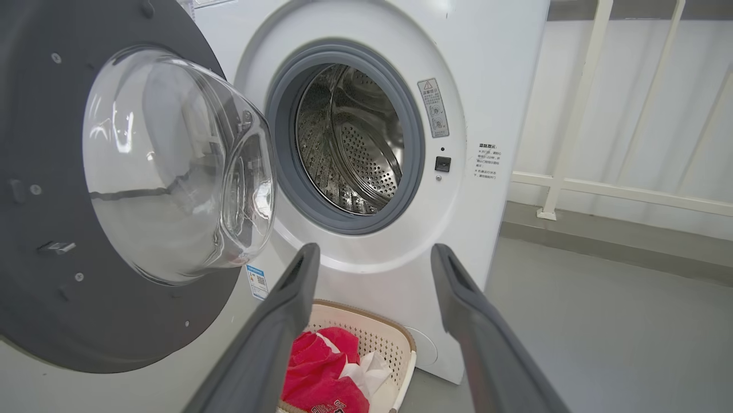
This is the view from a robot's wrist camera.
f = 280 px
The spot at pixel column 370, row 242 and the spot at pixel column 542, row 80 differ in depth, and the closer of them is the spot at pixel column 370, row 242.
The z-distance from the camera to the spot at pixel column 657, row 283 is ninety-two centimetres.
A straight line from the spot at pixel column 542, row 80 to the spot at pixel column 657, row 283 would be eighty-five centimetres long.
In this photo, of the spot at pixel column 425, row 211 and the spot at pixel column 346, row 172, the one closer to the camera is the spot at pixel column 425, row 211.
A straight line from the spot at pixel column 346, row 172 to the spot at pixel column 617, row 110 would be one hundred six centimetres long.
